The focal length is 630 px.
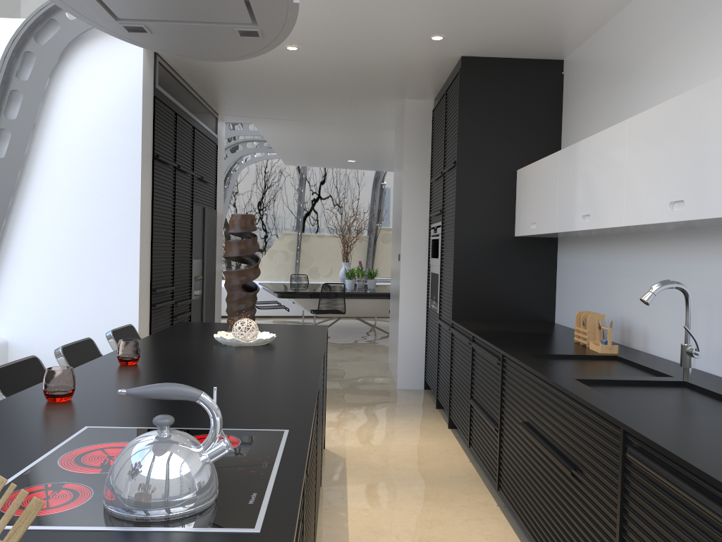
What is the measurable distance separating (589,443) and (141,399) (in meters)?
1.55

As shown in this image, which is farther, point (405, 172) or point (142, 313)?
point (405, 172)

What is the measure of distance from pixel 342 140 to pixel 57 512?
780 cm

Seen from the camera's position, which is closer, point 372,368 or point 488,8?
point 488,8

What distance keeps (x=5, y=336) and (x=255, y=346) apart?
2584 mm

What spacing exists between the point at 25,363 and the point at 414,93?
435cm

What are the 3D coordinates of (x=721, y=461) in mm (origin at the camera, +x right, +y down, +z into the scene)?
(910, 481, 1578)

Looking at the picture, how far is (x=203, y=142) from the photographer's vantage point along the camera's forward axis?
21.5ft

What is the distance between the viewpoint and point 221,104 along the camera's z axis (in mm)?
6680

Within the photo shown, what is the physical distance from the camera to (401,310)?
6.29 meters

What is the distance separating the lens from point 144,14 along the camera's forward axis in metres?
1.56

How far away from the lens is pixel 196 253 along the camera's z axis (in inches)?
249

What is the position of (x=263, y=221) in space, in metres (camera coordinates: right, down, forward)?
(-1.98, -1.01, 12.67)

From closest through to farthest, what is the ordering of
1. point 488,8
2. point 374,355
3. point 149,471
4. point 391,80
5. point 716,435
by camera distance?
point 149,471 < point 716,435 < point 488,8 < point 391,80 < point 374,355

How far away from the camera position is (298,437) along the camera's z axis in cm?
169

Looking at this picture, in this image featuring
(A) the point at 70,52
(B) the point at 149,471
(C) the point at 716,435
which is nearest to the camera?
(B) the point at 149,471

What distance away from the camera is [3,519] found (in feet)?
2.16

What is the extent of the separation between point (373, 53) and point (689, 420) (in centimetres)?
369

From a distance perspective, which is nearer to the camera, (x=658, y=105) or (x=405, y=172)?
(x=658, y=105)

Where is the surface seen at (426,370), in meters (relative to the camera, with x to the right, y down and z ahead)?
(0.65, 0.99, 6.21)

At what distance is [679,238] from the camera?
3.14 meters

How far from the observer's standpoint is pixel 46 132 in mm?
4674

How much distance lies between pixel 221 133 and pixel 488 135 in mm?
3723
